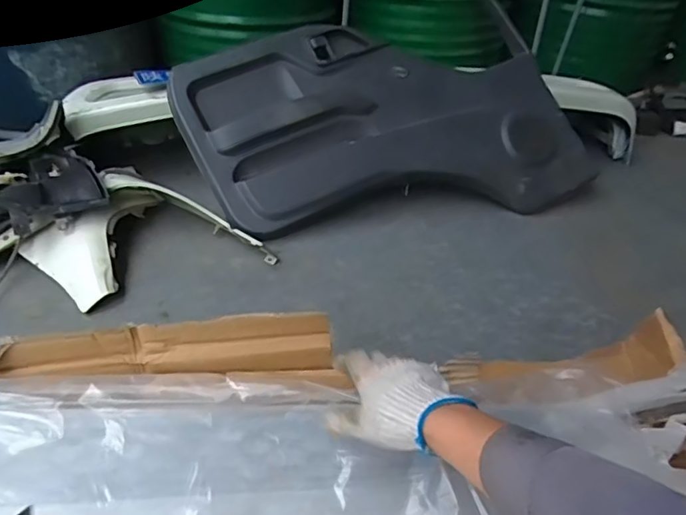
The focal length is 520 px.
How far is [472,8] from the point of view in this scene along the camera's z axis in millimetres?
1673

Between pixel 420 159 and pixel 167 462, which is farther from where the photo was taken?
pixel 420 159

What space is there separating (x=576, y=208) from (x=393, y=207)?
0.453 m

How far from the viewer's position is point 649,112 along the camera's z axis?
1843 mm

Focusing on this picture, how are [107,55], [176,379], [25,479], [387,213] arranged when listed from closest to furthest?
[25,479] → [176,379] → [387,213] → [107,55]

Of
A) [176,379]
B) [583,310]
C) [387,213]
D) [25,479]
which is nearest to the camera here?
[25,479]

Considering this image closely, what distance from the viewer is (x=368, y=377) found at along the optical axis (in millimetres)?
489

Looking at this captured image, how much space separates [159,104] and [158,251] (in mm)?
382

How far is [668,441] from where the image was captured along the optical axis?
1.995ft

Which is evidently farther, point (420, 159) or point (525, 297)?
point (420, 159)

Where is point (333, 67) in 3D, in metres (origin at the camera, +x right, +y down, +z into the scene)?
(-0.025, -0.474, 1.283)

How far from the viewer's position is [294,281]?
1028 mm

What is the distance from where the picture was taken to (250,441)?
0.520 m

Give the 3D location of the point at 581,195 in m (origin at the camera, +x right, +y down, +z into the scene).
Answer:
(0.588, -0.152, 1.273)

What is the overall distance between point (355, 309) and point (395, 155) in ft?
1.445

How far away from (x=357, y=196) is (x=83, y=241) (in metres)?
0.581

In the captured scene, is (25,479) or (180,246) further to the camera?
(180,246)

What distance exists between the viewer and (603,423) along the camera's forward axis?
1.859 ft

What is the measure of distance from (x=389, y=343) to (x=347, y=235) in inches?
13.59

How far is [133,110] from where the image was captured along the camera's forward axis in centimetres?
120.2

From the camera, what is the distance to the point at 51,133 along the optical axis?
1111mm

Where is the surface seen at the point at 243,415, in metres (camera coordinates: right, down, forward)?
(-0.102, 0.162, 0.530)

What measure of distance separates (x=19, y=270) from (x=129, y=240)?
20.9cm
